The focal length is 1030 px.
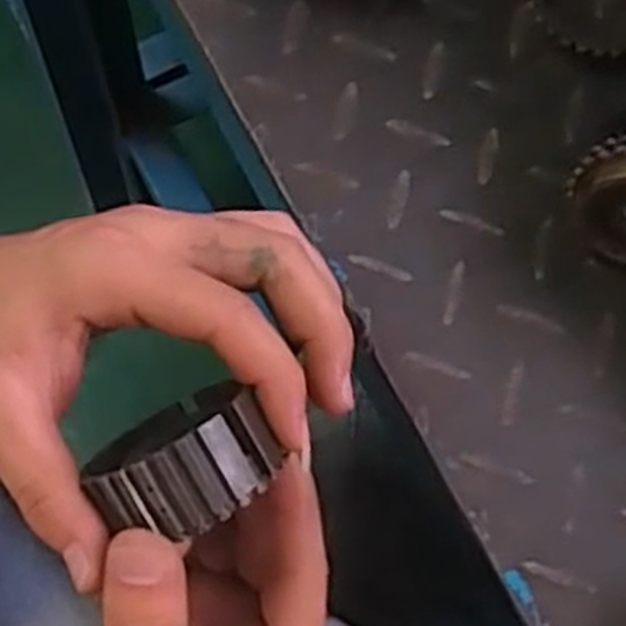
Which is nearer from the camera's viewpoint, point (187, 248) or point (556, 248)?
point (187, 248)

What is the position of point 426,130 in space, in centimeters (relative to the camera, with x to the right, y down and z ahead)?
(4.2, -6.8, 39.0)

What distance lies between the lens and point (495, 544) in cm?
35.0

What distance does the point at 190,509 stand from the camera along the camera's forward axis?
0.889 ft

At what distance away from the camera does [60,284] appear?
0.947 ft

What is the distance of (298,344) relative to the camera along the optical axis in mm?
301

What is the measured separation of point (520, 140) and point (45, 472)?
21.6 cm

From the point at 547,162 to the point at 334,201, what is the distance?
0.081m

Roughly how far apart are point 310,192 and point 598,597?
6.64 inches

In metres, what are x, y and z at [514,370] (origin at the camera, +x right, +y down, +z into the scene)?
(0.070, 0.020, 0.367)

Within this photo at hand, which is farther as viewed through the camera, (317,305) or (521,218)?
(521,218)

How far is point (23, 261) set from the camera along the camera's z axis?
0.297 metres

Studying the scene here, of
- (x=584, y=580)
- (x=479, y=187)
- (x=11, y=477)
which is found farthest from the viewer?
(x=479, y=187)

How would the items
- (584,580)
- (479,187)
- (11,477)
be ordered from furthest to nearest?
(479,187)
(584,580)
(11,477)

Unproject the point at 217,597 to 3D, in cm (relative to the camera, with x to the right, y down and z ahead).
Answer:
(-3.2, 9.6, 34.5)

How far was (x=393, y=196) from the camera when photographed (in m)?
0.381

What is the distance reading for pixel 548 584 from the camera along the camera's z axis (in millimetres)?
347

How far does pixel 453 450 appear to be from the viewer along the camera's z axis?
1.172 feet

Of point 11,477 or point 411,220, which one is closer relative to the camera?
point 11,477

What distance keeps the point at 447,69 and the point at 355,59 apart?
35 mm

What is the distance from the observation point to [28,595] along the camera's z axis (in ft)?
1.474

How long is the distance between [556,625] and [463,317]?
0.106 meters

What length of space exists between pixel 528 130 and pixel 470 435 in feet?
0.388
